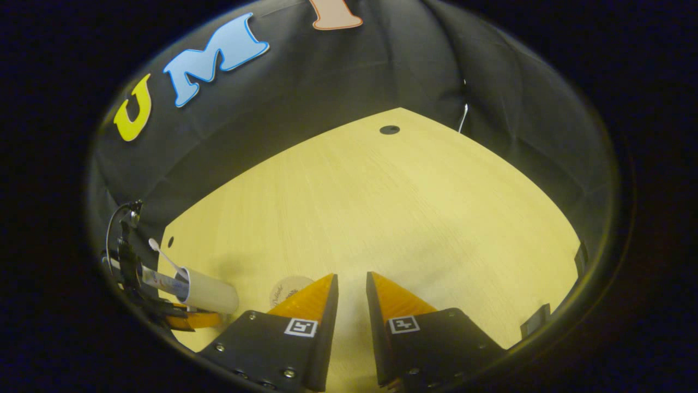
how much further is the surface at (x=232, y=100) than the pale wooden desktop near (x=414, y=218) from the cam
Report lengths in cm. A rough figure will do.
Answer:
6
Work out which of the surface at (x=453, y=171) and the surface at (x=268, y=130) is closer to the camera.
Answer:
surface at (x=453, y=171)
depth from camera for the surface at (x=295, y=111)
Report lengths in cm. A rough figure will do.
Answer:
41
